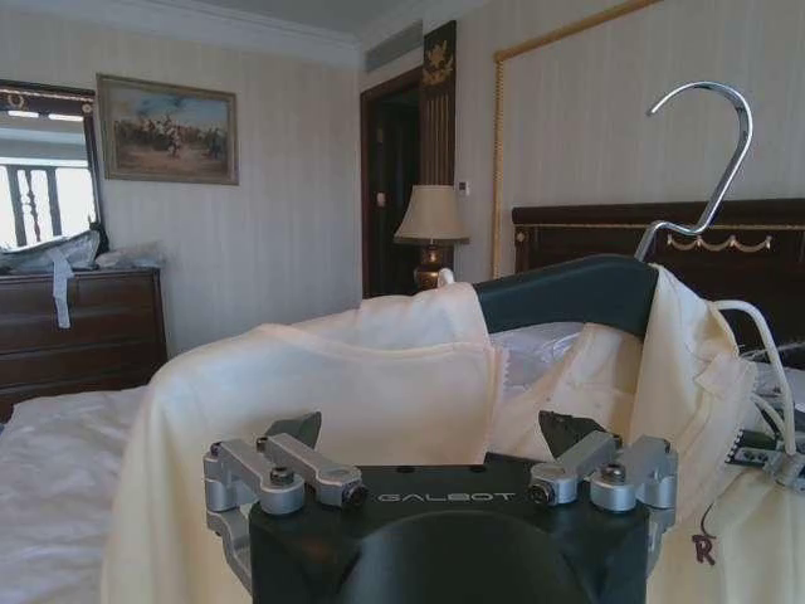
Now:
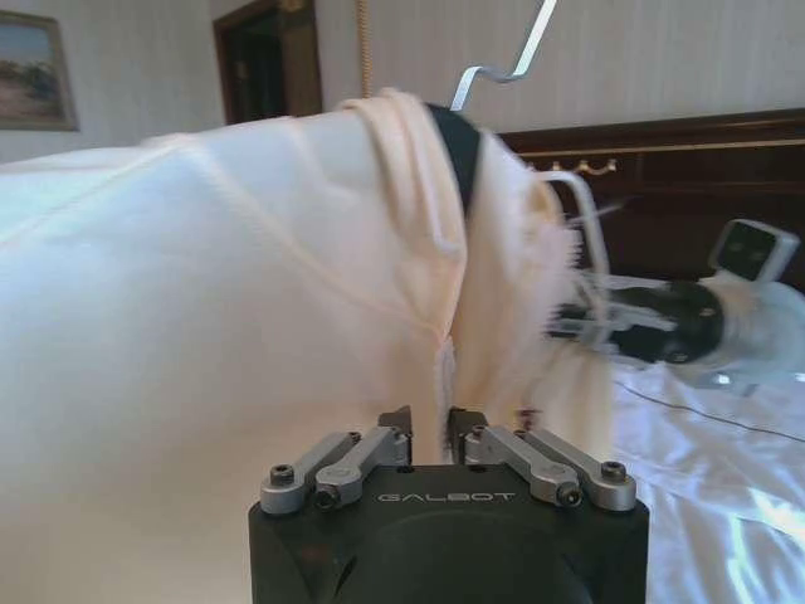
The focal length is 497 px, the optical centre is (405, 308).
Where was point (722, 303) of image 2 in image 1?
out of view
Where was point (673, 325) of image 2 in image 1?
out of view
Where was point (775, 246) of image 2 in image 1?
out of view
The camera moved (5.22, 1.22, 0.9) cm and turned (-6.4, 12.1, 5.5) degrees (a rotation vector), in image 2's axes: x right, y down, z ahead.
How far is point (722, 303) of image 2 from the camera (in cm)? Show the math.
Same point in image 1: out of view, so can't triangulate
Depth ≈ 39.0 cm
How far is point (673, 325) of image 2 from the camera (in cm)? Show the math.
Same point in image 1: out of view, so can't triangulate
Depth ≈ 36.6 cm
